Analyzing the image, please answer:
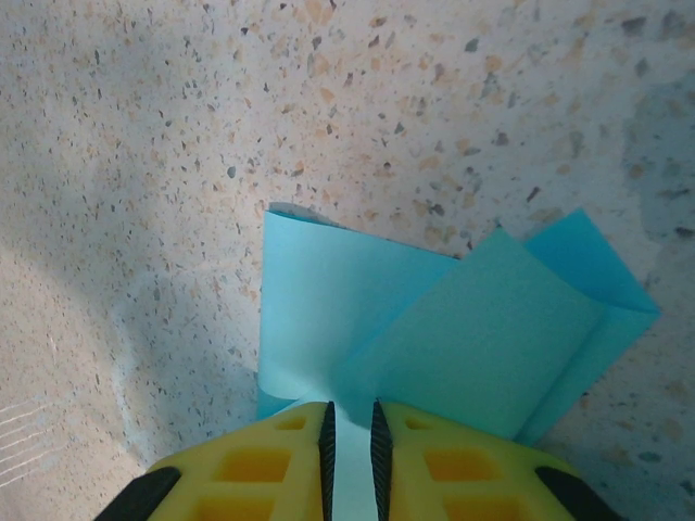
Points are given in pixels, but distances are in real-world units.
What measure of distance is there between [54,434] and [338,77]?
0.297 meters

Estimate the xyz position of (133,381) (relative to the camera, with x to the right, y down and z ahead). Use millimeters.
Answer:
(-90, 48, 175)

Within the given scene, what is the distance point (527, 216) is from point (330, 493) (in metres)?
0.073

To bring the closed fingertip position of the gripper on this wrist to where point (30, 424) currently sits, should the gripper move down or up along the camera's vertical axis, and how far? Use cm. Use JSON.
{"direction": "down", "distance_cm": 8.1}

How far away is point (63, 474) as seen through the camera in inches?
10.66

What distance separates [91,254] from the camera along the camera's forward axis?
0.179 m

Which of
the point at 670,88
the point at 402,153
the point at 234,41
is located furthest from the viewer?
the point at 234,41

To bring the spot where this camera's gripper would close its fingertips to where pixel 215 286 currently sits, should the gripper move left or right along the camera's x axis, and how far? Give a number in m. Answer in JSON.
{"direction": "left", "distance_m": 0.041}

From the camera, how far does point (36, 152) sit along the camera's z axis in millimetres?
198

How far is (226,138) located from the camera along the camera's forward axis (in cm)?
11.0

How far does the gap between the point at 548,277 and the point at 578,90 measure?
0.028m

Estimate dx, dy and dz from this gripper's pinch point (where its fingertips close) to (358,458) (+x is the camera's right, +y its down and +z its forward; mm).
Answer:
(1, 11, 6)

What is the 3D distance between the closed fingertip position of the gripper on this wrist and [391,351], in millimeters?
19

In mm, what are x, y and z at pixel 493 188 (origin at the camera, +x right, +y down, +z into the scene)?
(24, -13, 70)

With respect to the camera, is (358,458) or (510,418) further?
(358,458)

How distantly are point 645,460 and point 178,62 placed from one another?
0.136 metres

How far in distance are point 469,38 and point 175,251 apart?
0.106m

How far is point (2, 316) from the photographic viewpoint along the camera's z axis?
0.974 feet

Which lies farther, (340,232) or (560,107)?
(340,232)

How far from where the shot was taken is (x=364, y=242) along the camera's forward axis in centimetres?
8.8

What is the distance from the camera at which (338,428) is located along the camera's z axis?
0.333 ft

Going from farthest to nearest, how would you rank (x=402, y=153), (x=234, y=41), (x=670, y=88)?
(x=234, y=41) > (x=402, y=153) > (x=670, y=88)

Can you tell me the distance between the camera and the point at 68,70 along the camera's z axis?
16.1 centimetres

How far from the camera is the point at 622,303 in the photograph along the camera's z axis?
61 millimetres

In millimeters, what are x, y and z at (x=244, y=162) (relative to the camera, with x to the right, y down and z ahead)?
(-26, -26, 107)

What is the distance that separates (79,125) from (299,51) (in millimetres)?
120
